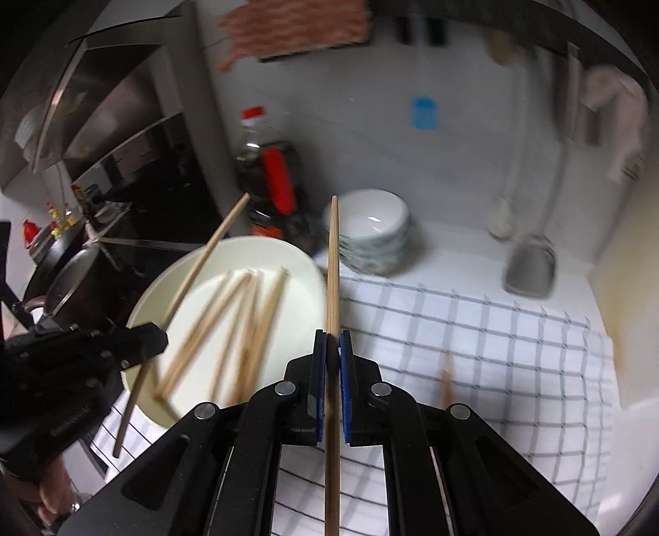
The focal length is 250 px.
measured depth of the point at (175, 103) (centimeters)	26.3
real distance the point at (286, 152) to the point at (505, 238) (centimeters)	36.1
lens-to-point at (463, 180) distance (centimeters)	31.4
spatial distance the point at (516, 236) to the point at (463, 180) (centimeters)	13.1
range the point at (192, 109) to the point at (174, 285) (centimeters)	28.6
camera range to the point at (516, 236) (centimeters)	32.7
